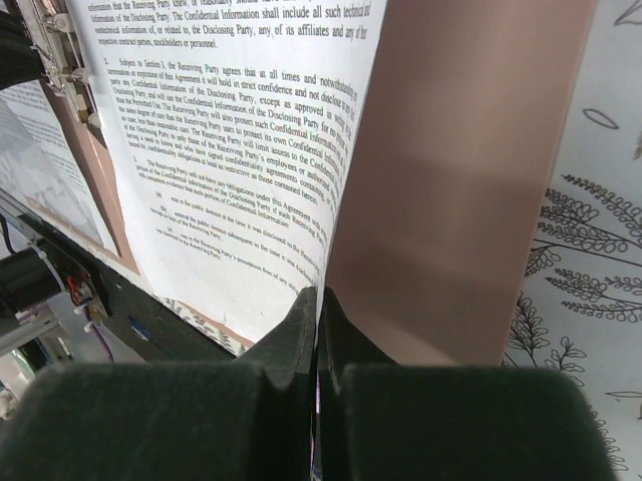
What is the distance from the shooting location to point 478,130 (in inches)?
3.82

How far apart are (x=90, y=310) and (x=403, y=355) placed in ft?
1.560

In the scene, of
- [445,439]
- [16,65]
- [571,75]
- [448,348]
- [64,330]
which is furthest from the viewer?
[64,330]

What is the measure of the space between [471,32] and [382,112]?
3.1 centimetres

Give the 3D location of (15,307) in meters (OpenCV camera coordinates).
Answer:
(-0.323, 0.066, 0.412)

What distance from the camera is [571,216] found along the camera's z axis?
9.3 cm

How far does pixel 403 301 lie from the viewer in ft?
0.460

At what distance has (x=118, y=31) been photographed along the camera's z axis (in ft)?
0.556

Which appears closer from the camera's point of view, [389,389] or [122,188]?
[389,389]

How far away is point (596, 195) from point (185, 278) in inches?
8.66

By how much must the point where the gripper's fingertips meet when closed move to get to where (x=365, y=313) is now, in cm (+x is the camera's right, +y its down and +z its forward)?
(1.9, 0.8, 0.7)

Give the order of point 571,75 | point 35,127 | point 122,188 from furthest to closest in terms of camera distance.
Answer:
point 35,127 → point 122,188 → point 571,75

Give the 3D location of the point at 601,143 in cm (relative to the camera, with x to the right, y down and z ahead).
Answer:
(5.9, -2.1, 8.2)

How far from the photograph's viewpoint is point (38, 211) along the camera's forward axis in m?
0.429

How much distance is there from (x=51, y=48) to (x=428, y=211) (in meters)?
0.188

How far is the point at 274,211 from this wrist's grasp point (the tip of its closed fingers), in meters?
0.040

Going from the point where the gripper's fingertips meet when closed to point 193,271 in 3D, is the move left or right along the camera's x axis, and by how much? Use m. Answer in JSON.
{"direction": "left", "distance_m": 0.075}

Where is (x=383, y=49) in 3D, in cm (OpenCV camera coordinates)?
(1.6, -5.1, 10.2)

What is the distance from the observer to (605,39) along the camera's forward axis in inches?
2.94

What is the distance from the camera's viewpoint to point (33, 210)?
444mm

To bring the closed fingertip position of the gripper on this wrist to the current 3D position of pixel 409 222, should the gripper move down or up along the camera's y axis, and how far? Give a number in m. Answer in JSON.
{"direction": "up", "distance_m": 0.026}

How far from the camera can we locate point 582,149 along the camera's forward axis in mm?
85

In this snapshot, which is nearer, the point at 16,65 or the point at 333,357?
the point at 333,357

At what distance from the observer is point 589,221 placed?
0.298ft

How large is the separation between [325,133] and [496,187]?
0.182 feet

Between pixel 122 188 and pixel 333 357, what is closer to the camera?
pixel 333 357

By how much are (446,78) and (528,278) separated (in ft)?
0.187
